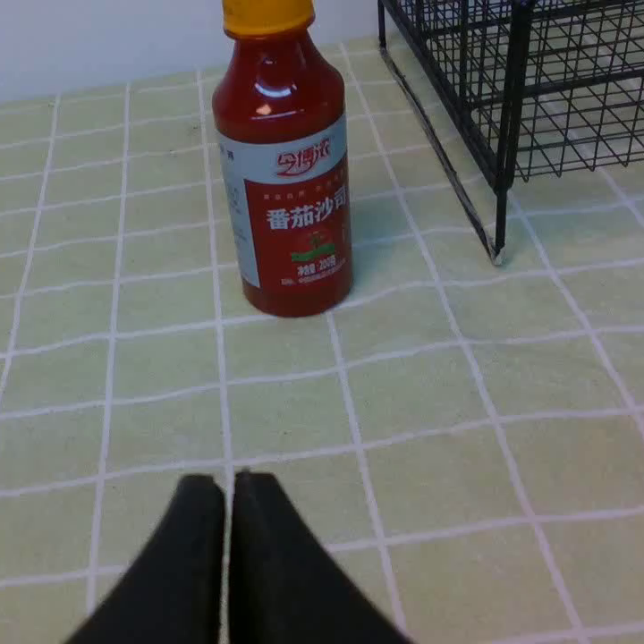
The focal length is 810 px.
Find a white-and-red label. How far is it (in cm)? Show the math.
Position in the image: (287, 177)
Edge pixels: (231, 215), (348, 197)
Span in pixels = sqrt((348 - 231)^2 + (215 - 197)^2) = 118 px
Physical span ≈ 4.7 cm
Distance = focal length * physical span / span in pixels = 810 * 4.7 / 118 = 32.3 cm
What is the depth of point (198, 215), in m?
0.422
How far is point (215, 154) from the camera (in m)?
0.464
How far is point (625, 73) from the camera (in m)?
0.373
